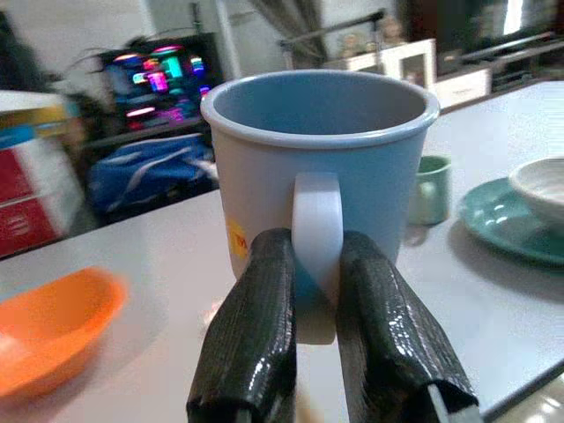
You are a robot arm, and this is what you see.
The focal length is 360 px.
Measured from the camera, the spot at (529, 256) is 35.6 cm away.
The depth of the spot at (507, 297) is 33.8 cm.
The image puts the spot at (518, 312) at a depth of 32.0 cm.
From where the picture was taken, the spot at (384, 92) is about 14.1 cm away.
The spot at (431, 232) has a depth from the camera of 46.1 cm.
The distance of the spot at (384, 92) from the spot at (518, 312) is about 28.3 cm.
